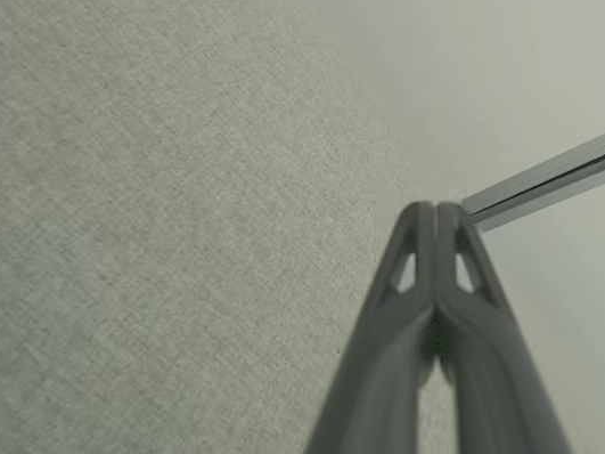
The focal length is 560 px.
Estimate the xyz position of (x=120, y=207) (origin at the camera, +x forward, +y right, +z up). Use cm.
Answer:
(20.3, -5.7, 0.7)

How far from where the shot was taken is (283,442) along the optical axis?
21.0cm

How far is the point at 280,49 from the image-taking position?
31.7 centimetres

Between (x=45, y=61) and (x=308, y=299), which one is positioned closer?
(x=45, y=61)

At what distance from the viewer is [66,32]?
0.216 metres

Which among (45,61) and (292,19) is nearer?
(45,61)

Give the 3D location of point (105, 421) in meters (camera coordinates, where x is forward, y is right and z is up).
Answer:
(0.176, -0.052, -0.053)

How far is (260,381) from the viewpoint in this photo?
213mm

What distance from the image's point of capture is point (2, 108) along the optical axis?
7.45 inches

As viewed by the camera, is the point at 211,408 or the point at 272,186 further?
the point at 272,186

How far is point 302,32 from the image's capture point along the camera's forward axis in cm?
34.5

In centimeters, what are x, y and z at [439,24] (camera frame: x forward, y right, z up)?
(64.1, 16.0, 24.4)

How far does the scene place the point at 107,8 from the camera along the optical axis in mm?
234

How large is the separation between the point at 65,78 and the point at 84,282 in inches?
2.82

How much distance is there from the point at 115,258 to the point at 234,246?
0.046 meters

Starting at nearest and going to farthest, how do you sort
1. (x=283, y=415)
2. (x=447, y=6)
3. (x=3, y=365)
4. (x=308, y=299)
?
(x=3, y=365)
(x=283, y=415)
(x=308, y=299)
(x=447, y=6)

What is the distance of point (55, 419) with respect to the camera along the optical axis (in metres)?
0.169

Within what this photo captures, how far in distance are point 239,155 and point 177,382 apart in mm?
99

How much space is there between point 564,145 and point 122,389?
63.4 centimetres

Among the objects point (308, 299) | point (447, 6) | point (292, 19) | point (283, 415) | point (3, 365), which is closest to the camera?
point (3, 365)

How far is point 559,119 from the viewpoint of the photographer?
0.648 meters

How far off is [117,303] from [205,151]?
0.247ft

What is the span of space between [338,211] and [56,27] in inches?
5.51
